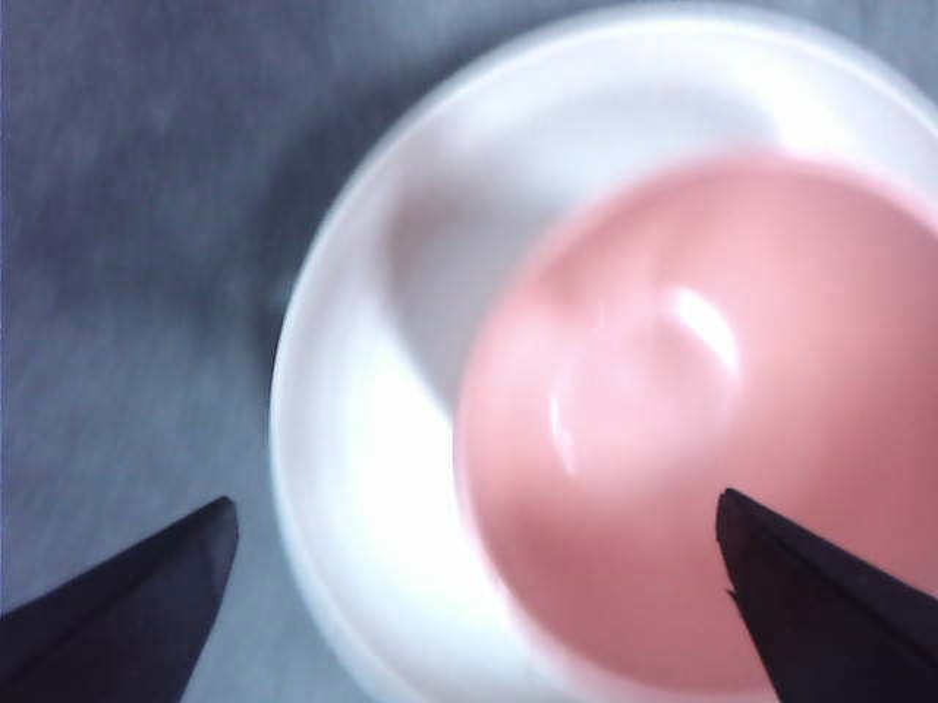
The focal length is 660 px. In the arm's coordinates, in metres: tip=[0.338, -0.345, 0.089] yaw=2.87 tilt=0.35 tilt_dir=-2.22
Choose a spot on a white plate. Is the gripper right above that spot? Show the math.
White plate: at (588, 103)
Spot straight below the gripper: (473, 489)
Error right in the picture ~ 0.031 m
Error up in the picture ~ 0.089 m
Picture right, in the arm's axes = (cos(yaw), sin(yaw)) = (cos(2.87), sin(2.87)) = (-0.963, 0.268)
Picture up, in the arm's axes = (-sin(yaw), cos(yaw)) = (-0.268, -0.963)
Move = error right * picture right + error up * picture up = 0.031 * (-0.963, 0.268) + 0.089 * (-0.268, -0.963) = (-0.054, -0.077) m
Target = tip + move = (0.338, -0.345) + (-0.054, -0.077) = (0.284, -0.422) m
Distance to move = sqrt((-0.054)**2 + (-0.077)**2) = 0.094 m
Lined up (within 0.02 m)? 0.094 >= 0.02, so no
